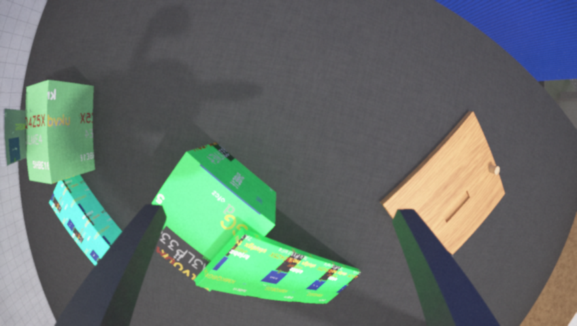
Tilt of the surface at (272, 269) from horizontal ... 29 degrees
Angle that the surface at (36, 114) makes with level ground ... 0 degrees
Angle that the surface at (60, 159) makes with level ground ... 90 degrees
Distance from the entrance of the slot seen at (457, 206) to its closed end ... 4 millimeters
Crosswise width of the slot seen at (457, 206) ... 14 millimeters
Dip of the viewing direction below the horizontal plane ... 80 degrees
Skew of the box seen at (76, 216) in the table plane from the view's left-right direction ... 50 degrees
